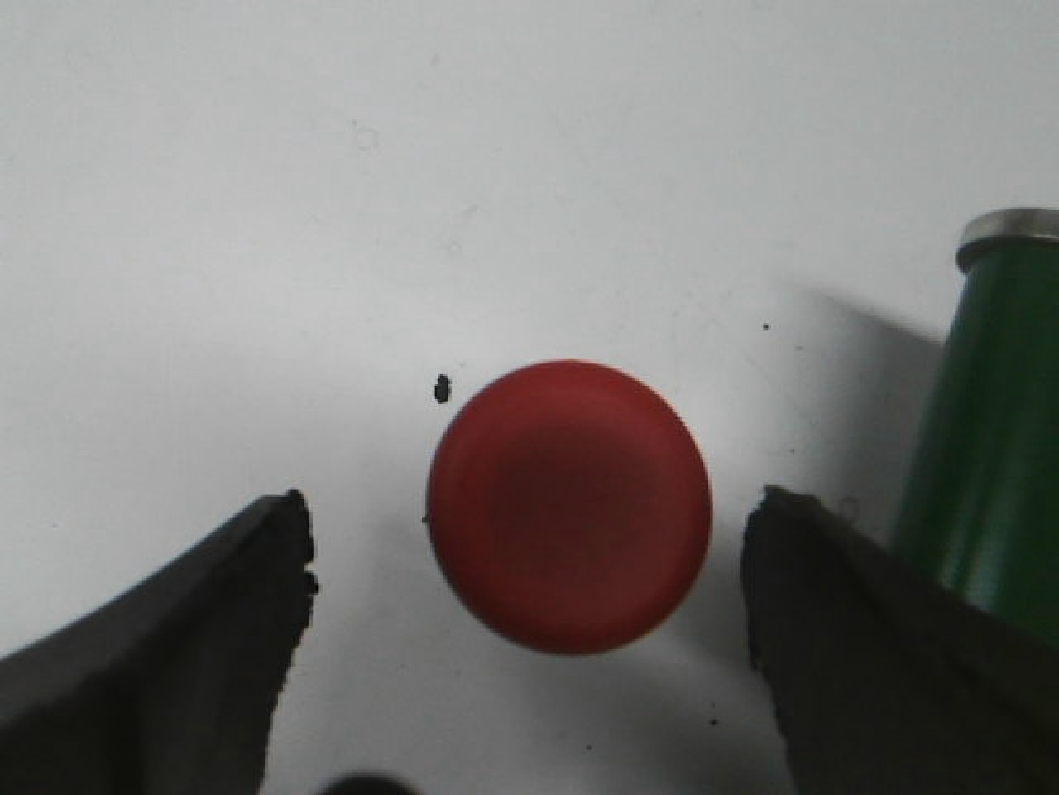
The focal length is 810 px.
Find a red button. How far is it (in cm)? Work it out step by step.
Pixel: (568, 492)
Edge pixels: (467, 405), (671, 610)
Span in pixels = √((671 − 467)² + (610 − 405)²) = 289 px
Physical span ≈ 3.8 cm
Distance from the camera = focal length × physical span ÷ span in pixels = 810 × 3.8 ÷ 289 = 10.7 cm
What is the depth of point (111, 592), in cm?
17.2
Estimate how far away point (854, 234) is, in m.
0.197
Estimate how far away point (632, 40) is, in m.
0.201
